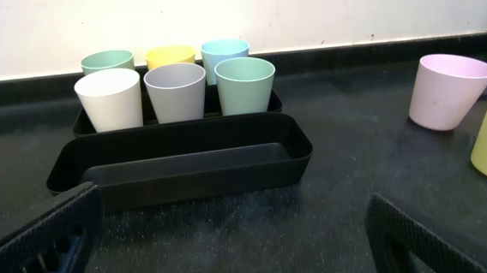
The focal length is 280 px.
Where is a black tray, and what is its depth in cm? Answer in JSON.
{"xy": [205, 157], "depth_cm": 34.2}
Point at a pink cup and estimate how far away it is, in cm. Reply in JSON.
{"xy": [453, 76], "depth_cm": 31.8}
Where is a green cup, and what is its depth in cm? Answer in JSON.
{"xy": [245, 73], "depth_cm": 37.6}
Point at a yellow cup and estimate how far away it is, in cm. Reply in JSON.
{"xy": [165, 55], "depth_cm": 42.8}
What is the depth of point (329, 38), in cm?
50.1
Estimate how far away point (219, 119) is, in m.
0.332
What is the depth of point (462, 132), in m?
0.363
